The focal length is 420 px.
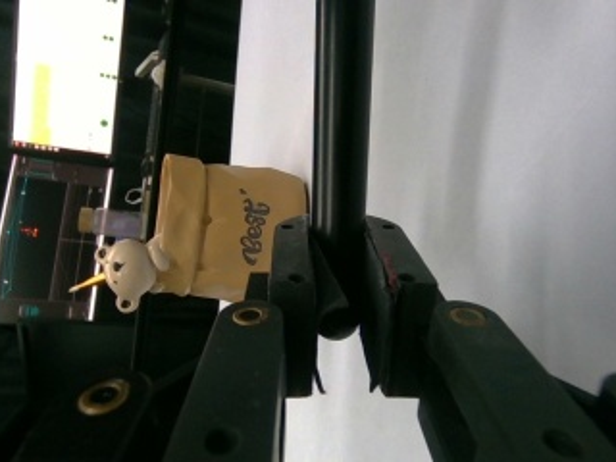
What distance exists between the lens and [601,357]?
85 millimetres

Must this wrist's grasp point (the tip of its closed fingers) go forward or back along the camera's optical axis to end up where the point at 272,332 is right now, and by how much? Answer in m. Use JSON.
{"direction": "back", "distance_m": 0.047}

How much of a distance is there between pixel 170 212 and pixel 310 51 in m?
0.132

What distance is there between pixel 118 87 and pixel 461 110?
174.2 cm

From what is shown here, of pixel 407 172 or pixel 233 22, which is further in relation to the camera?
pixel 233 22

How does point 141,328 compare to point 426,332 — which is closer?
point 426,332

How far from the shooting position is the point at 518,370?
2.32 inches

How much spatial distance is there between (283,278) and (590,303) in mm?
64

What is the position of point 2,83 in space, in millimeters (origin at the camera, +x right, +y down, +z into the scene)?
(-1339, -646, 1771)

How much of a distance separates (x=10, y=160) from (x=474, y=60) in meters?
1.783

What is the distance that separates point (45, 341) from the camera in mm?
1499

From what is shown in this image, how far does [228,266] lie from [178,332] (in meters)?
1.483

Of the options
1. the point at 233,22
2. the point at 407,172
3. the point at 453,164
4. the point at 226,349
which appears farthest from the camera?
the point at 233,22

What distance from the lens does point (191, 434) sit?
48 mm

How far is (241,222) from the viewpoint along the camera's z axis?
211mm

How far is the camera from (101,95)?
5.089 feet

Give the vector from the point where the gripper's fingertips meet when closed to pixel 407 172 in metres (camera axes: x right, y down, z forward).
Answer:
(0.030, -0.029, 0.038)

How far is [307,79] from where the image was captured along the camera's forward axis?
9.98 inches

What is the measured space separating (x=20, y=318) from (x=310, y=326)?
1.768 metres

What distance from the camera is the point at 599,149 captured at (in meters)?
0.089

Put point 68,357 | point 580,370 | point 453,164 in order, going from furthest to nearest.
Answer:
1. point 68,357
2. point 453,164
3. point 580,370

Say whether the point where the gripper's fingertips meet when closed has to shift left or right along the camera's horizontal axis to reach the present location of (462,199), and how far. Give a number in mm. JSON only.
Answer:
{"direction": "right", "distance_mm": 40}

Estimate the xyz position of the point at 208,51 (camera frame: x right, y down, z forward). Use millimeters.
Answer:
(-488, -883, 2028)

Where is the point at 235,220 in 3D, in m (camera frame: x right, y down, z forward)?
(-0.037, -0.005, 0.210)

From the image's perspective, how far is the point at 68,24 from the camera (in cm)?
150.0

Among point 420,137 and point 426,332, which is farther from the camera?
point 420,137

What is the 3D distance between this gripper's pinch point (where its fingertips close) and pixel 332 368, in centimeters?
9.7
